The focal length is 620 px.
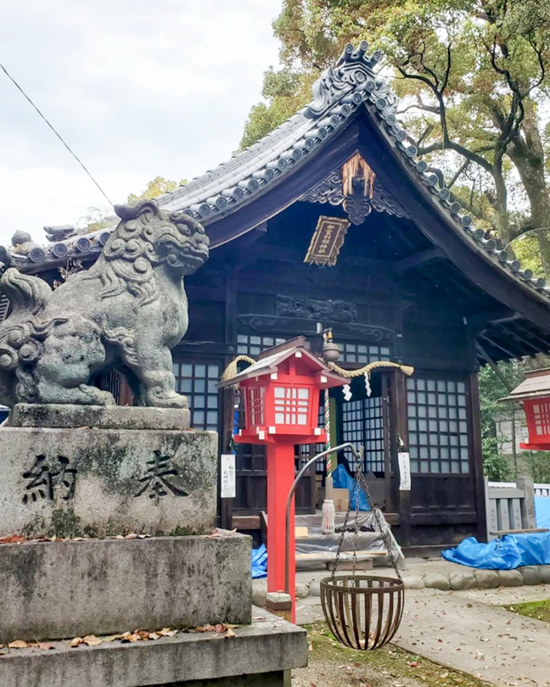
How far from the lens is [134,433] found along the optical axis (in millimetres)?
3437

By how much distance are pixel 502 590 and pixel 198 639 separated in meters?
7.12

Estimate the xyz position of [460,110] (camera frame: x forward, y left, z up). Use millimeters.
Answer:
(17949, -5431, 6831)

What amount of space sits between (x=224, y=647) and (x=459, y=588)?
6.66 m

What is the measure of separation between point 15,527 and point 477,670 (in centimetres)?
429

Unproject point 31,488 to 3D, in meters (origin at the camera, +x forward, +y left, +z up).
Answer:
(3.18, 1.24, -0.74)

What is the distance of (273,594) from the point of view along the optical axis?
4.84 m

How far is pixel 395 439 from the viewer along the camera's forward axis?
33.6ft

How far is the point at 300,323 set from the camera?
1000cm

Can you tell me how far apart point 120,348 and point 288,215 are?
6623mm

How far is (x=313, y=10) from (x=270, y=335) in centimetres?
1176

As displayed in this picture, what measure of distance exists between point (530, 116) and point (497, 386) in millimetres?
10212

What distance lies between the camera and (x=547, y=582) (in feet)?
31.0

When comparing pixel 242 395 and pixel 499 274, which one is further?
pixel 499 274

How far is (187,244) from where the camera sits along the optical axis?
3.91 m

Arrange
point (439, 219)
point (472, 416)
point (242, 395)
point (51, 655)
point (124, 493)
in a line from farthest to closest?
point (472, 416)
point (439, 219)
point (242, 395)
point (124, 493)
point (51, 655)

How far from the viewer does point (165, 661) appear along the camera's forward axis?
115 inches

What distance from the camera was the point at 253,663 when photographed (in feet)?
10.2

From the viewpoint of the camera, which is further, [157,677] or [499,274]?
[499,274]

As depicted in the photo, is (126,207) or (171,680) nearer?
(171,680)

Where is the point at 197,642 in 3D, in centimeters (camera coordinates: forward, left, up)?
(300, 37, -142)

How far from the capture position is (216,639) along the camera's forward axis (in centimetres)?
304

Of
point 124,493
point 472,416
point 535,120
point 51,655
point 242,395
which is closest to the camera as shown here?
point 51,655
